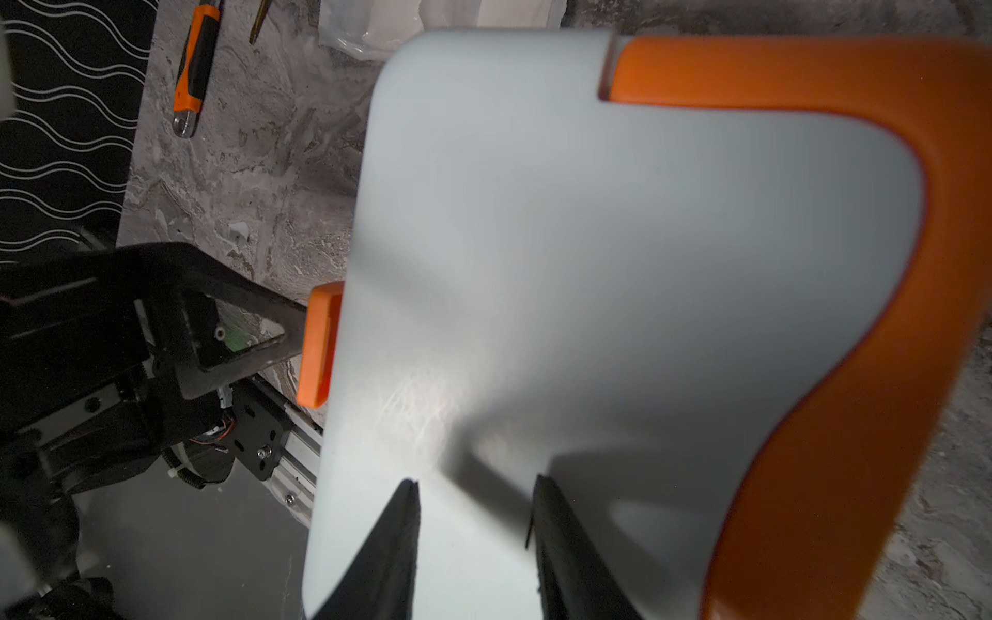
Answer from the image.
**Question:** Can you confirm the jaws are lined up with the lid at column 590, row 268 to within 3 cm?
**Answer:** No.

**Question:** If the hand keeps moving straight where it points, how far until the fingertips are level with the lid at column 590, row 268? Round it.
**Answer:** 2 cm.

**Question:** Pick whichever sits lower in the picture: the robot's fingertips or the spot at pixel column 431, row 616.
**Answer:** The spot at pixel column 431, row 616.

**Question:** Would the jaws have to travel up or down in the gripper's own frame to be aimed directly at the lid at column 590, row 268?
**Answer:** Up.

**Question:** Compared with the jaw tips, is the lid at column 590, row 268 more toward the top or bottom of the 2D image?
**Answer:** Top.

